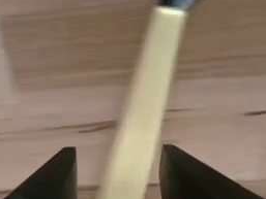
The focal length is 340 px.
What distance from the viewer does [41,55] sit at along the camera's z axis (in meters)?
0.125

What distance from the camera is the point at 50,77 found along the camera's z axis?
0.427 feet

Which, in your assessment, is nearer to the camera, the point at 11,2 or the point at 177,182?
the point at 177,182

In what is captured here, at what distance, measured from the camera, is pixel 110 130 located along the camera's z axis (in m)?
0.146

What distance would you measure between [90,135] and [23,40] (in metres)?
0.051

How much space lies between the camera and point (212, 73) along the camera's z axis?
0.432ft

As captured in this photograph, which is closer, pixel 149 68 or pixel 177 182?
pixel 177 182

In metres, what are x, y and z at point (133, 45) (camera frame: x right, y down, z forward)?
(-0.001, -0.020, 0.125)

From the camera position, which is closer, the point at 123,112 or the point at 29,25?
the point at 29,25

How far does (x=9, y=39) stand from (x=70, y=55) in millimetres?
24

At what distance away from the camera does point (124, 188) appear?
150 mm

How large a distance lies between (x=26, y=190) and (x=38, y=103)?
71 millimetres

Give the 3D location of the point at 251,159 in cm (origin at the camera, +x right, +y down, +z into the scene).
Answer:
(5.2, 2.7, 15.7)

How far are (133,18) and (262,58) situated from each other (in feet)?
0.163

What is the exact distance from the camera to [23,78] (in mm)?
130

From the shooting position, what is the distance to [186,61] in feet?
0.419

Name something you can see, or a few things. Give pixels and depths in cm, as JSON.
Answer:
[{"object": "yellow-handled knife", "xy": [136, 122], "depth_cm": 13.7}]

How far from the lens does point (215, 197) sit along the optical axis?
0.071 metres
